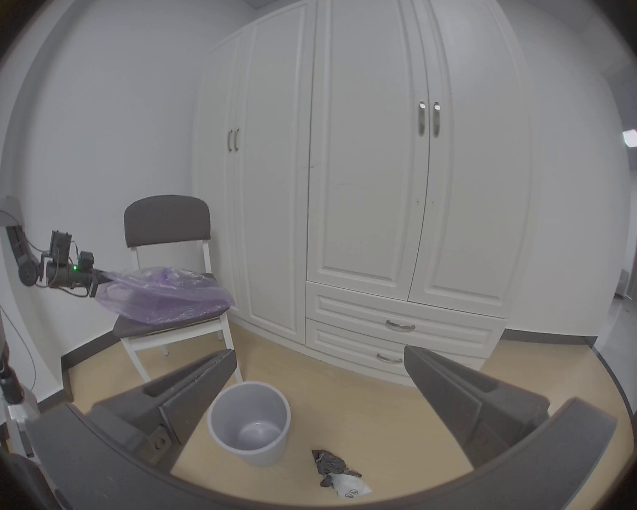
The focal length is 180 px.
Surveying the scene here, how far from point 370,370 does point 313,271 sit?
0.530 meters

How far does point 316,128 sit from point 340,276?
549 millimetres

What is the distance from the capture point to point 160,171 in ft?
2.655

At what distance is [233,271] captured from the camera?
945 millimetres

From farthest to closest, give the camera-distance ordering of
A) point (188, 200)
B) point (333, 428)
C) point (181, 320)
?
1. point (188, 200)
2. point (333, 428)
3. point (181, 320)

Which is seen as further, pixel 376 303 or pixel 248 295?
pixel 248 295

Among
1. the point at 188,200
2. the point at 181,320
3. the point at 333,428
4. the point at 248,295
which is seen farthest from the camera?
the point at 248,295

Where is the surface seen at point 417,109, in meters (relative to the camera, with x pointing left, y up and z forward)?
(-0.306, 0.451, 0.439)

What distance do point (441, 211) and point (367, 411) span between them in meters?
0.788

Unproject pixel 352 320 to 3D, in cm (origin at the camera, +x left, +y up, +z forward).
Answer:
(-13.9, -26.5, 71.2)

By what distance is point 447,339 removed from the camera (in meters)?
0.561

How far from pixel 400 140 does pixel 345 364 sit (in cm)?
93.6

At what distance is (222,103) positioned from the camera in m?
0.715

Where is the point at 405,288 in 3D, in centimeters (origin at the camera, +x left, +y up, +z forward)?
(-30.3, -11.6, 59.9)

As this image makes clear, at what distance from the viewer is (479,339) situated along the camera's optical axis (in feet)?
1.661

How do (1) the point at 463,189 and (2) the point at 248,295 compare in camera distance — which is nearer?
(1) the point at 463,189

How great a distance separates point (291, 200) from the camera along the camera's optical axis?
695 mm

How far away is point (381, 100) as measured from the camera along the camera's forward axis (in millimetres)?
473

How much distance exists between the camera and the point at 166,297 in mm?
464

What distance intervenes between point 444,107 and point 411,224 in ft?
1.281

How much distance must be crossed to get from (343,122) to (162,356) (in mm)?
1365

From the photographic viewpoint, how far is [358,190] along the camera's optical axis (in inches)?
23.08
